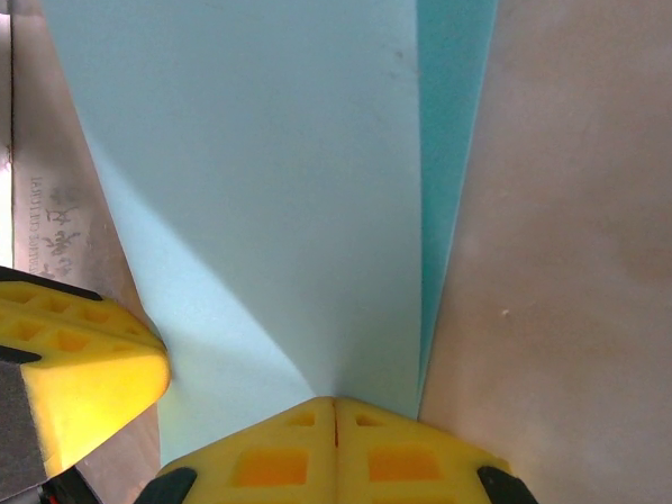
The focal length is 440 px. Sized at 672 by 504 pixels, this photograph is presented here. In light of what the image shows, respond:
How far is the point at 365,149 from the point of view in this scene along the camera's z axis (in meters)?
0.067

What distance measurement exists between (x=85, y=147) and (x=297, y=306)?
0.318 ft

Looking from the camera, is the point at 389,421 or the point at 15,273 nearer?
the point at 389,421

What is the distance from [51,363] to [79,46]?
0.083 metres

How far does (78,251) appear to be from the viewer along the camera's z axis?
0.563 ft

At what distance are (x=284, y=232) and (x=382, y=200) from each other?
0.024 meters

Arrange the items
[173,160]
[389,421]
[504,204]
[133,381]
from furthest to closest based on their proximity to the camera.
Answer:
[133,381]
[173,160]
[389,421]
[504,204]

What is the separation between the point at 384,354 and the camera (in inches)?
3.04

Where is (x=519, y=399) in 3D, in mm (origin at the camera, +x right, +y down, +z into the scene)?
(27, 21, 64)

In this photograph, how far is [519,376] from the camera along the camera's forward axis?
6.3 cm

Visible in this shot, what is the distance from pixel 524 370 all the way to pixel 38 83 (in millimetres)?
172

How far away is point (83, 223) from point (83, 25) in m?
0.073

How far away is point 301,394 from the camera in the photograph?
3.87 inches

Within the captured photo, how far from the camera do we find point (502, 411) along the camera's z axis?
6.6 centimetres

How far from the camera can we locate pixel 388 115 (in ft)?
0.206

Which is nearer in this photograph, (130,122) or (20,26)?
(130,122)

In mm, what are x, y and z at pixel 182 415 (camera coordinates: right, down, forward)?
(-52, 55, 148)

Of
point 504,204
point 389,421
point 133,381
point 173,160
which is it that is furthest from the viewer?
point 133,381

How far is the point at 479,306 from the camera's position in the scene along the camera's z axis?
0.209 feet

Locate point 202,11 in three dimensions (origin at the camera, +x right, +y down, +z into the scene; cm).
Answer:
(-2.4, -4.4, 8.0)

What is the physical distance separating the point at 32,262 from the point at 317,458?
0.734 ft

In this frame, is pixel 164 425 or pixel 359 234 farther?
pixel 164 425

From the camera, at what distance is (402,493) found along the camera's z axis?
2.30 inches
